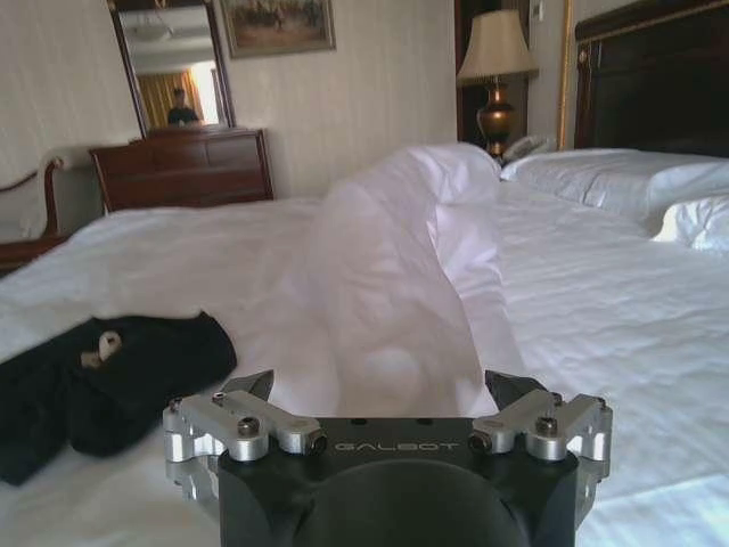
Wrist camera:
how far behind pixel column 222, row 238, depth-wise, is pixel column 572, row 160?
Around 1.3 ft.
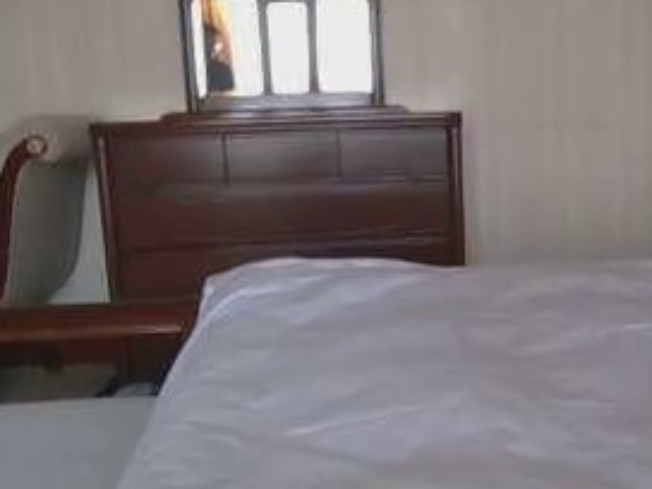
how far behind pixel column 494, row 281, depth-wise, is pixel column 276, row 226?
Around 5.4 ft.
